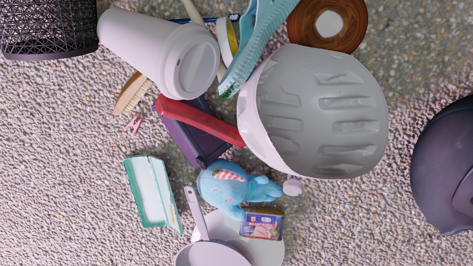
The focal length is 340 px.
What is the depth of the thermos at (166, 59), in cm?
60.6
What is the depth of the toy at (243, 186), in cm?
70.2
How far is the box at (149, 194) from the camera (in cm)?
77.9
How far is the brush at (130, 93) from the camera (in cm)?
70.8
